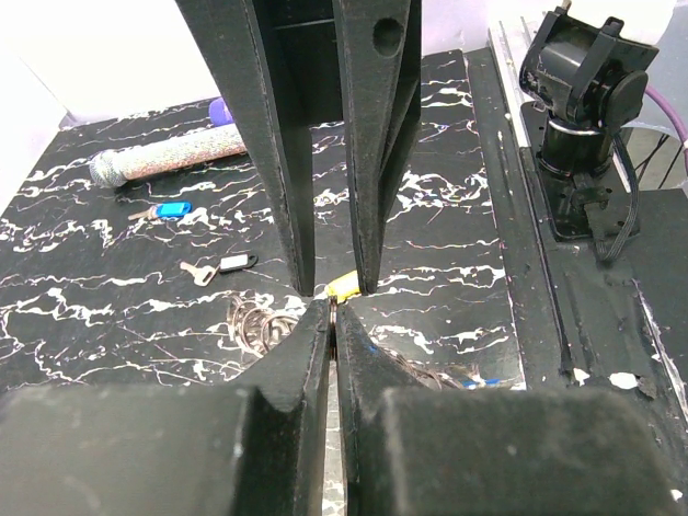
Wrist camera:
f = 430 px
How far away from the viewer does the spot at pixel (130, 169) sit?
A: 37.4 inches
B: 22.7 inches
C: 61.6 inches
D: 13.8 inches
B: 22.7 inches
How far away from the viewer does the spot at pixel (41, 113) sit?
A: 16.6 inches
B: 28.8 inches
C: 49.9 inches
B: 28.8 inches
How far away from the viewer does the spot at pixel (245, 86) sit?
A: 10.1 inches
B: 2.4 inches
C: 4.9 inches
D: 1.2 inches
C: 4.9 inches
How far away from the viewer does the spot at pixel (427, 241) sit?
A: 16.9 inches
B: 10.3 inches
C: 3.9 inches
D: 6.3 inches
A: 16.9 inches
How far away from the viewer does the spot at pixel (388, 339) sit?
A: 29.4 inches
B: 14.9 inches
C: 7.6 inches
B: 14.9 inches
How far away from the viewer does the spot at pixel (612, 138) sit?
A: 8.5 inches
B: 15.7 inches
B: 15.7 inches
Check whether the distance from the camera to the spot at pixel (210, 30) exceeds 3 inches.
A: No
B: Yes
B: Yes
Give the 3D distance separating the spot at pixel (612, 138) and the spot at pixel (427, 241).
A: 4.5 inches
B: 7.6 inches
B: 7.6 inches
